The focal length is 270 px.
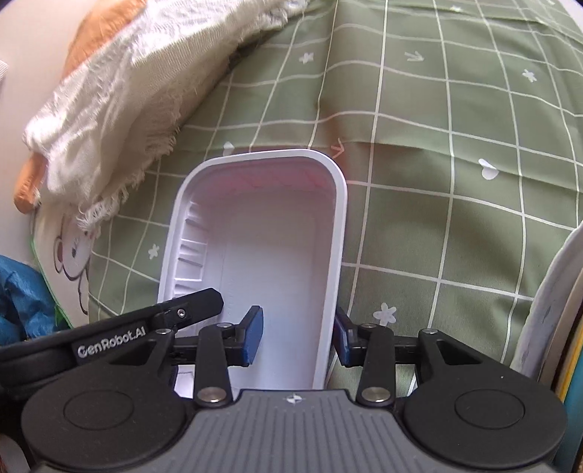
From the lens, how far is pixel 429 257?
0.463 feet

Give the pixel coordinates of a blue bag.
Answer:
(15, 294)

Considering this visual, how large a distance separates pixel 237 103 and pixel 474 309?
0.244 metres

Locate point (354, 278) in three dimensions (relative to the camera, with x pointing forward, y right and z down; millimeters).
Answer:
(155, 36, 24)

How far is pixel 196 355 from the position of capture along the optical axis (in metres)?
0.072

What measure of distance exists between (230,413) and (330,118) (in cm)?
18.7

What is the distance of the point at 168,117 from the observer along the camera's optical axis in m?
0.216

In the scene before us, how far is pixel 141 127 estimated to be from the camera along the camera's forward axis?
0.218 metres

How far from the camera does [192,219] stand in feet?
0.529

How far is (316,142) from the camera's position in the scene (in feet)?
0.613

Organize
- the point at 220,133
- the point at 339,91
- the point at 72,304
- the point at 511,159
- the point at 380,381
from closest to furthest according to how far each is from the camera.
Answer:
the point at 380,381
the point at 511,159
the point at 339,91
the point at 220,133
the point at 72,304

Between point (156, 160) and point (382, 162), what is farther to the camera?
point (156, 160)

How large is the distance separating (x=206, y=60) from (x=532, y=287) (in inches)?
11.42

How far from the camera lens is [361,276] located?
0.504 ft

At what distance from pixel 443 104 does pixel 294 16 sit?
19.3 cm

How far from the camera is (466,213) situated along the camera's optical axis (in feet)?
0.446

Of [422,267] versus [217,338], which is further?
[422,267]

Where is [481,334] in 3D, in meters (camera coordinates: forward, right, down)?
(0.119, 0.103, 0.052)
